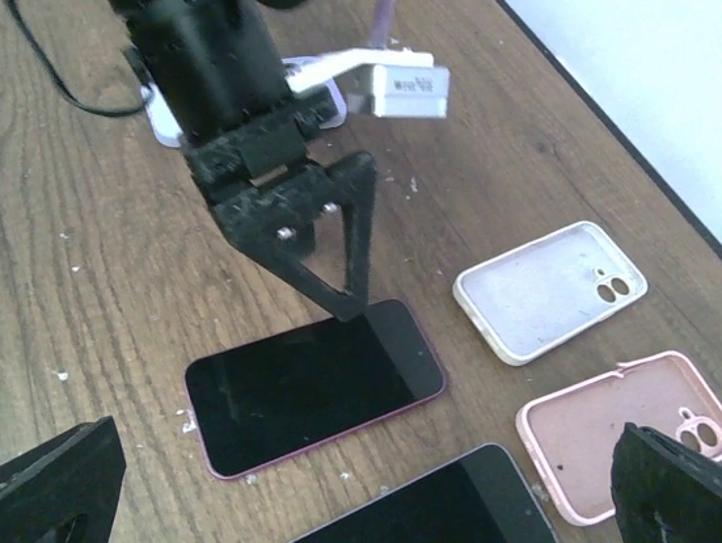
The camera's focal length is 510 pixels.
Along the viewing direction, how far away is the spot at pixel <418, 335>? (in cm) Estimated at 33.6 cm.
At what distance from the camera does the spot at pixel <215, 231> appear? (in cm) Roughly 34.9 cm from the viewpoint.
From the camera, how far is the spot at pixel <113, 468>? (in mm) I'd say 93 mm.
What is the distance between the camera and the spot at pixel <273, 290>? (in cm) Close to 33.6 cm.
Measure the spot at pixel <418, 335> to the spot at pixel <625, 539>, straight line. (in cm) Roughly 24.7 cm.
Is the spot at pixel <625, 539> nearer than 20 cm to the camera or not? Yes.
